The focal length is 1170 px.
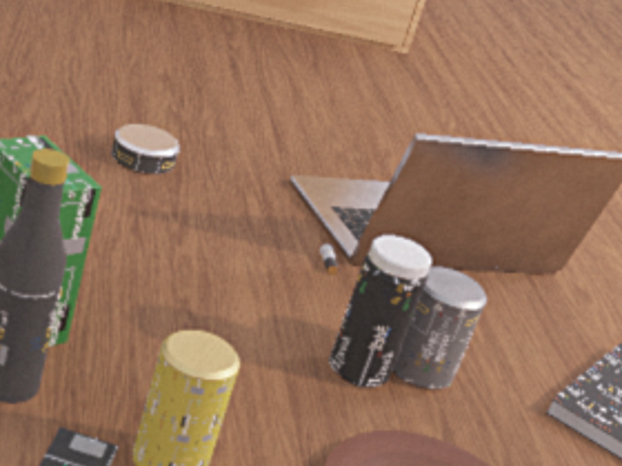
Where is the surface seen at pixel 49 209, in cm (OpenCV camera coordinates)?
(-21.4, -1.9, 94.3)

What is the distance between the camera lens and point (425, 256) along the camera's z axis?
1.161 m

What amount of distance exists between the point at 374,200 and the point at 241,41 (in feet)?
1.941

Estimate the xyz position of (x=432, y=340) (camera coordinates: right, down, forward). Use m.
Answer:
(0.122, 0.110, 1.200)

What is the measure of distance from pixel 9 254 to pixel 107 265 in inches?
12.41

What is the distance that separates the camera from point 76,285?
1.084m

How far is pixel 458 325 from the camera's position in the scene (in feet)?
3.910

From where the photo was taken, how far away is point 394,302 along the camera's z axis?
3.762 ft

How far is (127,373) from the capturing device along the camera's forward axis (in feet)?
3.616

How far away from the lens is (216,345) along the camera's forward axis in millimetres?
966

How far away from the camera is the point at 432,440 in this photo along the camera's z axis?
112.9cm

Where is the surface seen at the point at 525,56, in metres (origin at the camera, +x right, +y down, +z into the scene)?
(0.441, -0.365, 2.457)

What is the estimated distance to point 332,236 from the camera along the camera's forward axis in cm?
146.6

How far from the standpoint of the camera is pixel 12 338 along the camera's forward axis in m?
0.980

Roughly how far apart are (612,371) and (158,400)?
60.5 cm
